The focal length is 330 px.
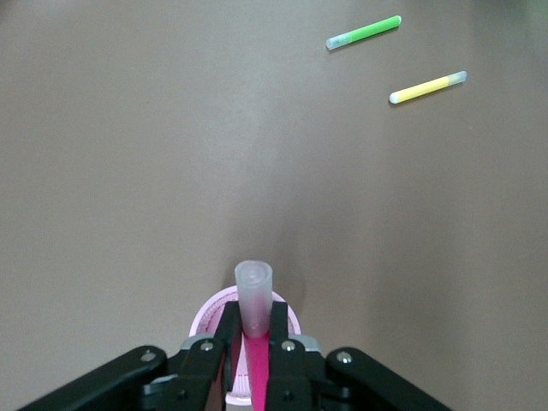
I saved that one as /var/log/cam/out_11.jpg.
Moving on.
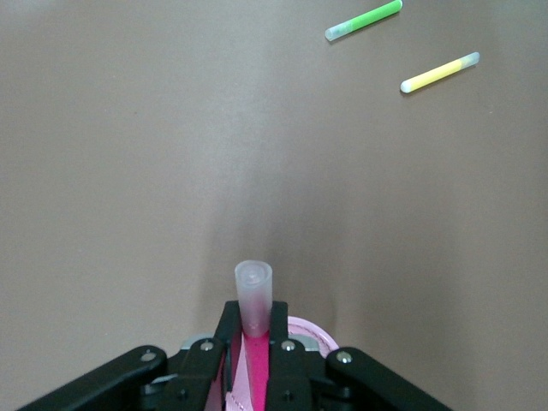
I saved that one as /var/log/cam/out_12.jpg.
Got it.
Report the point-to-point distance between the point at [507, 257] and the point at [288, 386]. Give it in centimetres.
Roughly 37.6 cm.

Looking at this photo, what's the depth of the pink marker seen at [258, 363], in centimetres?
Around 16.4 cm.

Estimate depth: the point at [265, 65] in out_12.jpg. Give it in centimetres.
About 42.1 cm from the camera.

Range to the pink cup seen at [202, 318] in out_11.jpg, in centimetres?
That's 27.0 cm.

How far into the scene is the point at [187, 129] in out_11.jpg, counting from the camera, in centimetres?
Approximately 42.2 cm.

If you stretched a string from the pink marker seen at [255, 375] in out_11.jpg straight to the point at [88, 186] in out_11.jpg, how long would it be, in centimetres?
Looks like 32.0 cm.

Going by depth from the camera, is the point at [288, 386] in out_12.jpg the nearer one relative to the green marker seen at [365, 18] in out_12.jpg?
yes

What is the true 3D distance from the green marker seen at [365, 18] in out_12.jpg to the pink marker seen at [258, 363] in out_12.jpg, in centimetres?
That's roughly 46.7 cm.

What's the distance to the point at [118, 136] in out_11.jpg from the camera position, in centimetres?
About 40.8 cm.

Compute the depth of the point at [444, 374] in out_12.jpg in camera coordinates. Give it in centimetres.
The camera is 31.8 cm from the point at [444, 374] in out_12.jpg.

